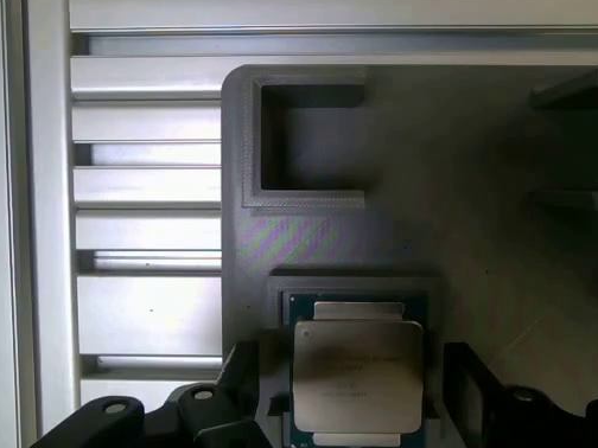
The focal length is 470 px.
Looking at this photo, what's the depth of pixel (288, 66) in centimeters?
Approx. 15.9 centimeters

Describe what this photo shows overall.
A dark grey plastic fixture sits on a silvery, slatted metal surface. A square chip with a metal lid rests in a holder on the fixture, with black gripper fingers on either side of it. Above it, the fixture has an empty recess with a raised border.

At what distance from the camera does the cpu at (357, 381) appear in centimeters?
Approx. 15.0 centimeters

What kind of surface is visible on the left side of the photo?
A silvery metal surface with slats and grooves.

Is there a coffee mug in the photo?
No, there isn't a coffee mug in view.

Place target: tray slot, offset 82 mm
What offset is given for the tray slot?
The offset given for the tray slot is 82 mm.

